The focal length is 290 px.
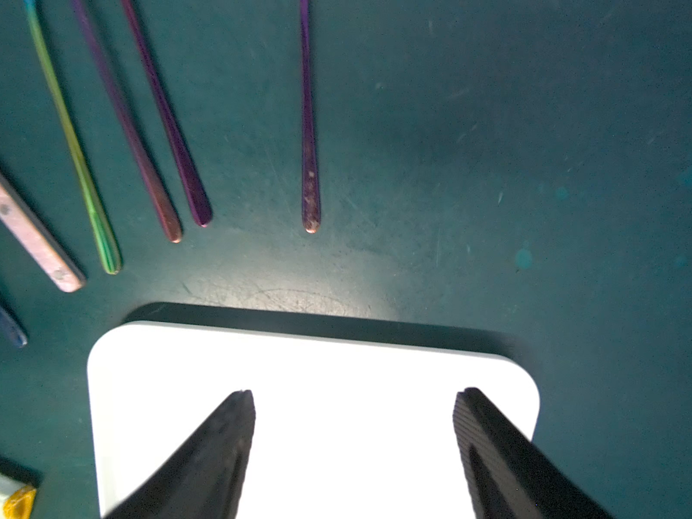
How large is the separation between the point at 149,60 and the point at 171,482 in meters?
0.201

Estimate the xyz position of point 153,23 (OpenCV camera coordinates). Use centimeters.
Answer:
(-11.1, -12.7, 16.4)

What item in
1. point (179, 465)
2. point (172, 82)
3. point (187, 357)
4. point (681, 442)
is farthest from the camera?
point (681, 442)

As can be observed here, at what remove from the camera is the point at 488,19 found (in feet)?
0.545

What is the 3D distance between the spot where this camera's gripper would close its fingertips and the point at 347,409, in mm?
138

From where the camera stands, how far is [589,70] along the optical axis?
17.3 centimetres

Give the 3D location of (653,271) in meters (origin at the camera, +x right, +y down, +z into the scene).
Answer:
(0.216, 0.008, 0.203)

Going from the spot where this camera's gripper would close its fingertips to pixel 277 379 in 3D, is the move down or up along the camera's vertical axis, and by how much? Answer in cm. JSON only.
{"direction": "down", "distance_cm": 3.3}

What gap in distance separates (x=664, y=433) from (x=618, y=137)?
221 mm

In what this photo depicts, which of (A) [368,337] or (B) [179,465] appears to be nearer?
(B) [179,465]

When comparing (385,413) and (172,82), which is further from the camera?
(385,413)

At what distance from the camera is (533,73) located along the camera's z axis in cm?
17.3

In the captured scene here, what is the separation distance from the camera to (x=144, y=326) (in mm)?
197

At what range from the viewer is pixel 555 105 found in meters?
0.178

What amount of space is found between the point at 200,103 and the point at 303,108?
0.063 meters

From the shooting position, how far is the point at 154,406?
21.6cm

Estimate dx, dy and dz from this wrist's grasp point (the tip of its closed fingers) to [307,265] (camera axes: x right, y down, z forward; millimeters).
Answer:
(-31, -44, 102)

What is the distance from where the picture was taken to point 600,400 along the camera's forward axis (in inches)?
8.88

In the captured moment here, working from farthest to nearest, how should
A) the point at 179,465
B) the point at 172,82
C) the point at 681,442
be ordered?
the point at 681,442 > the point at 172,82 > the point at 179,465

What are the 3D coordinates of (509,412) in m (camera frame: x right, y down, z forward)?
(0.124, 0.108, 0.224)

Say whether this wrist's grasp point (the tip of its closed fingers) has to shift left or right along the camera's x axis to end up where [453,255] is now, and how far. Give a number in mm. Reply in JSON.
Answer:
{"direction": "right", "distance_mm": 68}

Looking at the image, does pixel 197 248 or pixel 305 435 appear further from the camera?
pixel 305 435

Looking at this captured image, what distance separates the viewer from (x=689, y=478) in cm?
24.3

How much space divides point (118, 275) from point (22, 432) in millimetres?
144

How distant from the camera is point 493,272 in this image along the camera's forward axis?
0.661 feet

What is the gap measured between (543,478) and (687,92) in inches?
9.87

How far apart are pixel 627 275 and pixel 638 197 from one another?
5.1 cm
